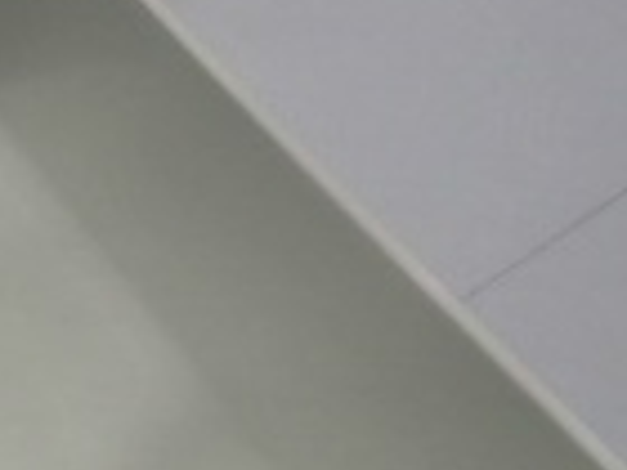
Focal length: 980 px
distance camera to pixel x=445, y=29:
34.8 cm
more remote of pixel x=38, y=208 and pixel x=194, y=127:
Pixel x=38, y=208
distance camera to pixel x=293, y=440:
21.0 cm
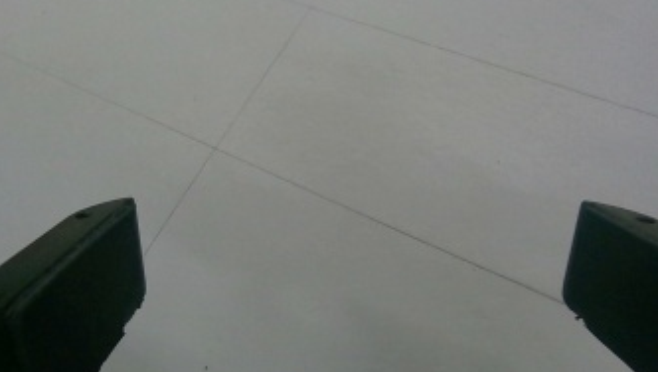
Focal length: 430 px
distance camera to pixel x=528, y=183:
17.9 cm
more remote of pixel x=327, y=194 and pixel x=190, y=4:
Pixel x=190, y=4
distance camera to pixel x=419, y=371:
15.3 cm
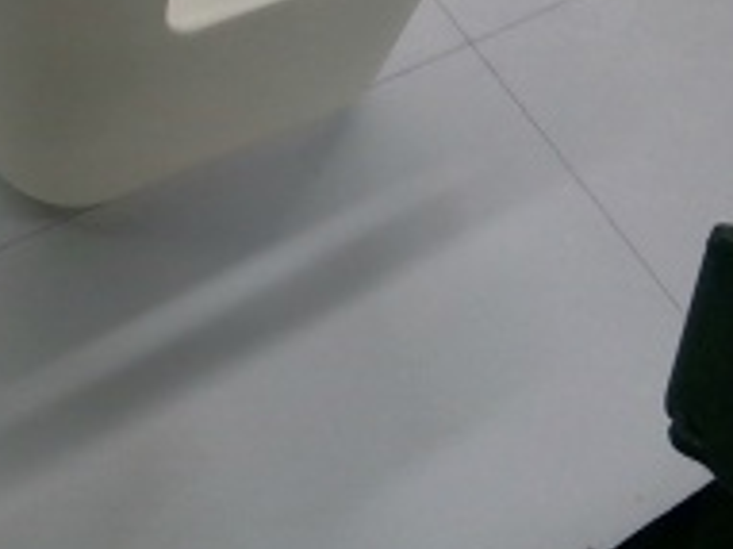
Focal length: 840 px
distance camera to pixel x=688, y=136:
21.5 cm
more remote of pixel x=74, y=24 and pixel x=266, y=190:
Pixel x=266, y=190
distance camera to pixel x=550, y=339:
18.1 cm
